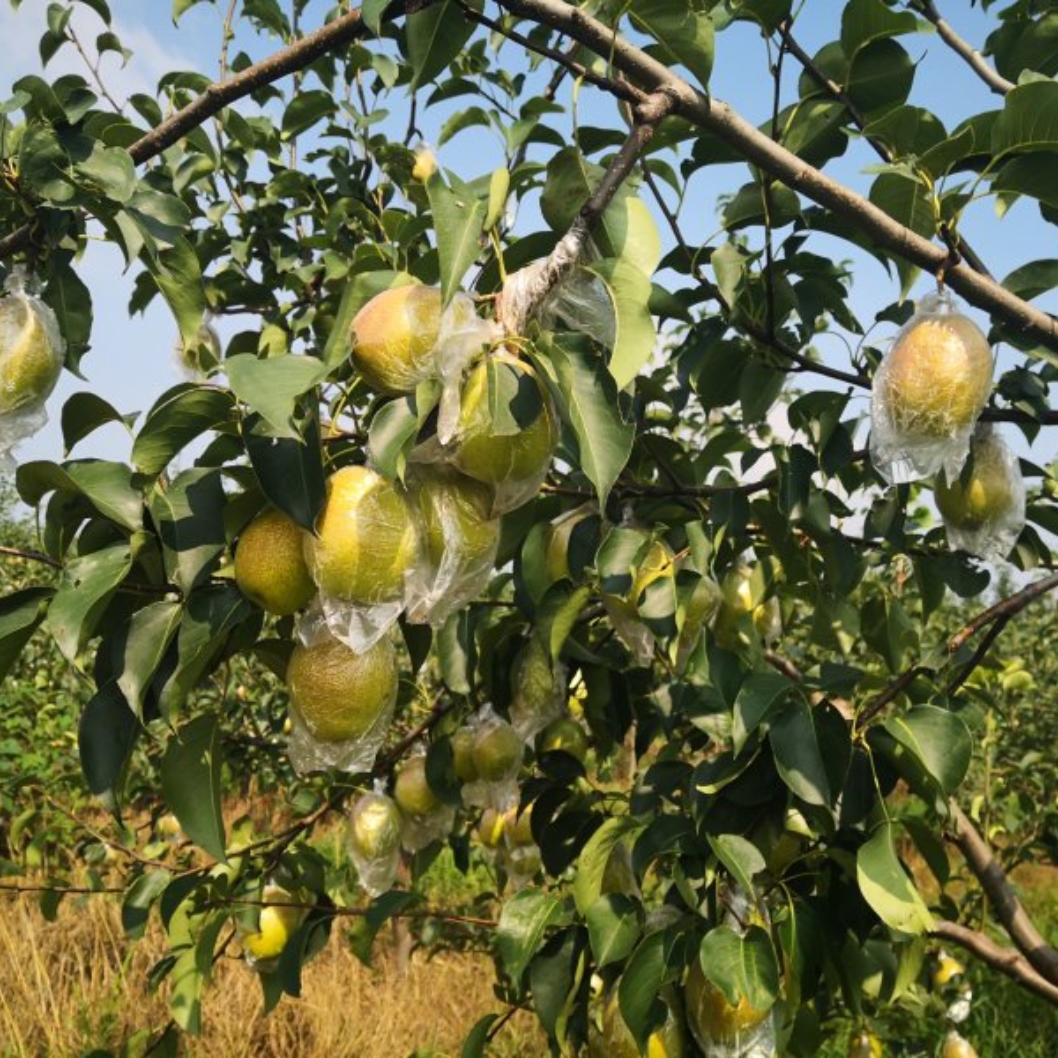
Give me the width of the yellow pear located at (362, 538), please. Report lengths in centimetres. Around 6.7 centimetres, I'd say.
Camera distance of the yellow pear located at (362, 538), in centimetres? That's 96.6 centimetres.
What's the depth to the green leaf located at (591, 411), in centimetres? The camera is 98.2 centimetres from the green leaf located at (591, 411).
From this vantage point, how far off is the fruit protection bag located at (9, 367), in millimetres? 1160 millimetres or so.
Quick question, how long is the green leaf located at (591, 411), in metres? around 0.111 metres
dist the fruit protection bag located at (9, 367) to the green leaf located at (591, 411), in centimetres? About 48.4 centimetres.
